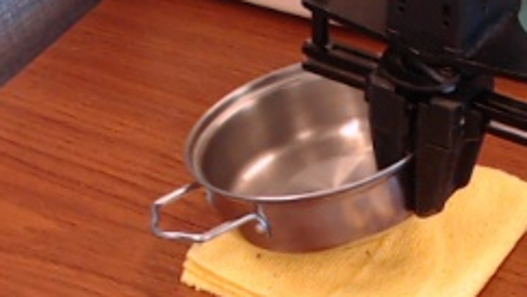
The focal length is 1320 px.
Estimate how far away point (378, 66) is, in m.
0.44
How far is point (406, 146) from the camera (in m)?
0.46
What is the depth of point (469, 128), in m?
0.43
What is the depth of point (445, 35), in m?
0.42
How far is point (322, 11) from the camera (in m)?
0.44
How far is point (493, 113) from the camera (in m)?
0.43
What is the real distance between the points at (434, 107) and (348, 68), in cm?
4.1
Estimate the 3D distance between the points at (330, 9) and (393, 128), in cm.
4.4
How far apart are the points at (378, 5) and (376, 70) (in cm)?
2.3
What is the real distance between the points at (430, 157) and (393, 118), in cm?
1.8
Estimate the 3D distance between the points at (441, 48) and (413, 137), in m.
0.05
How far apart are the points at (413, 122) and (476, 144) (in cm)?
2.3
